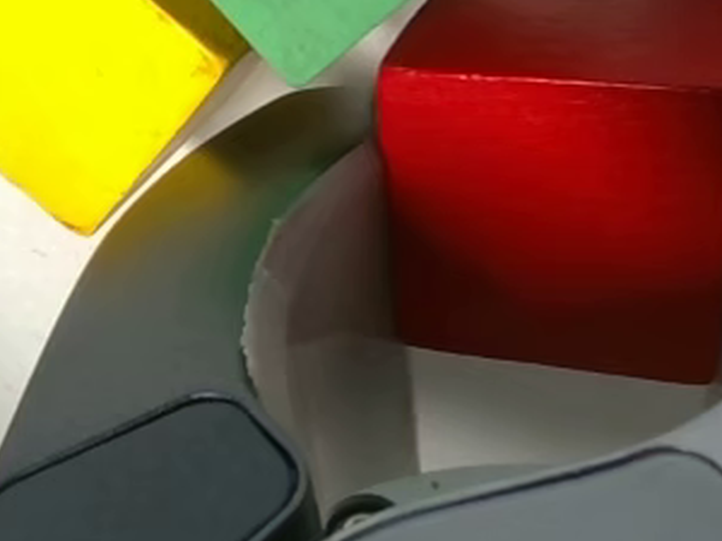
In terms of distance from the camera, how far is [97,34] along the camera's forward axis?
11.3 centimetres

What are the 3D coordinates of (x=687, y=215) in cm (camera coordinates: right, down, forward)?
(3.6, -0.6, 10.3)

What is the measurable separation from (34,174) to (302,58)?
46 millimetres

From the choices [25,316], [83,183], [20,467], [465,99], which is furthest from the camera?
[25,316]

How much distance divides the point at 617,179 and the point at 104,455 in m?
0.06

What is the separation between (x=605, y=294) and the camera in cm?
11.2

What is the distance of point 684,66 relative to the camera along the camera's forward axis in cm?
10.0

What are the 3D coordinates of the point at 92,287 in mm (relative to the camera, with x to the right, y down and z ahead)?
(-25, 1, 90)

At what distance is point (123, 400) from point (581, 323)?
5.9 centimetres

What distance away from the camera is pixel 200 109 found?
0.12 metres

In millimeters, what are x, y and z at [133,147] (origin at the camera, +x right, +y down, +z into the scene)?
(-29, -16, 121)

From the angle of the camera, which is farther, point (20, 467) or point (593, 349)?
point (593, 349)

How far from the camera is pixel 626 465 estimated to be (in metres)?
0.06

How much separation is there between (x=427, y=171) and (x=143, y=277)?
37 mm

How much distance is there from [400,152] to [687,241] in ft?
0.11

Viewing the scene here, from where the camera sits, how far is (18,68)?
12.0cm

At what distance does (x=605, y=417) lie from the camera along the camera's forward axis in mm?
177

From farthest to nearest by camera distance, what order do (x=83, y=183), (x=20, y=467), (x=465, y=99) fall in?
(x=83, y=183), (x=465, y=99), (x=20, y=467)

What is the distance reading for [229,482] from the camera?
0.229ft

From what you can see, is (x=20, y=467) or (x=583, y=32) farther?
(x=583, y=32)

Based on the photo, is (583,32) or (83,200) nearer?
(583,32)

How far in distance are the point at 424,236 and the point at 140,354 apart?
0.04 metres

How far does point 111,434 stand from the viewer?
0.245 feet
